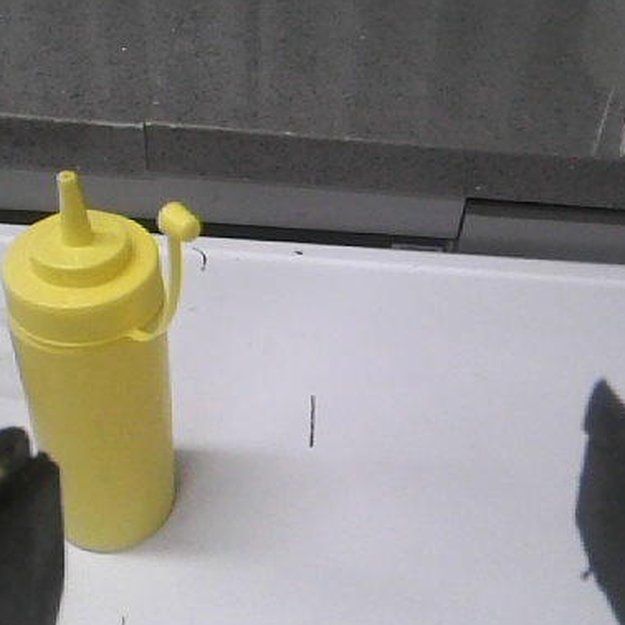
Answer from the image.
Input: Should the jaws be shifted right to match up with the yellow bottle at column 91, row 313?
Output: No
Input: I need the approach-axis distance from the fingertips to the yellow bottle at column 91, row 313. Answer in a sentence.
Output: Moving straight along its axis, the tool tip reaches the level of the yellow bottle at column 91, row 313 after 17.6 cm.
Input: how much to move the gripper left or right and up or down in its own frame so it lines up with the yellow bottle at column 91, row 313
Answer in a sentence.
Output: In the tool frame, pointing the fingers straight at the yellow bottle at column 91, row 313 calls for a shift of 8.0 cm left and 5.4 cm down.
